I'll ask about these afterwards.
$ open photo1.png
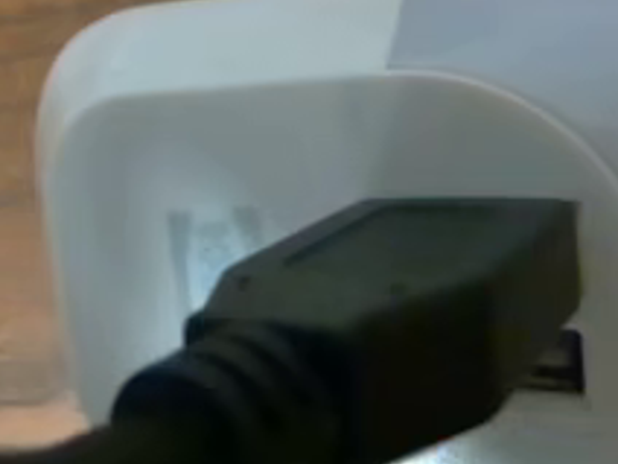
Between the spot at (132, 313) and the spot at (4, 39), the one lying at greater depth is the spot at (4, 39).
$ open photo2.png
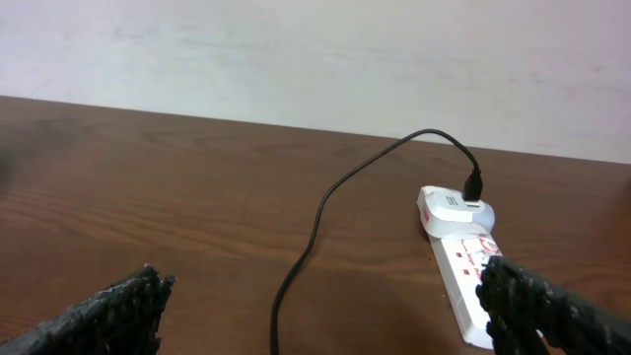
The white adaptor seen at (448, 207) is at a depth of 32.9 centimetres.
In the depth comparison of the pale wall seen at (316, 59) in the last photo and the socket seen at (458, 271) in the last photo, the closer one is the socket.
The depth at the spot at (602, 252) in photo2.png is 37.5 centimetres.
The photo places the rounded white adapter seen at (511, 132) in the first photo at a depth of 6.8 centimetres.
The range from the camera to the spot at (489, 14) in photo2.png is 49.9 centimetres.
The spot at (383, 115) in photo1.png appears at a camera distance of 7.1 centimetres.
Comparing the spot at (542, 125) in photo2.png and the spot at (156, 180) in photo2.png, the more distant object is the spot at (542, 125) in photo2.png.
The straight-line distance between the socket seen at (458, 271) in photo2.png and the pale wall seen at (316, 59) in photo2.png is 41.5 centimetres.
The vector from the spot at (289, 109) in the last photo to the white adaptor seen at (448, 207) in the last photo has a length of 37.2 centimetres.
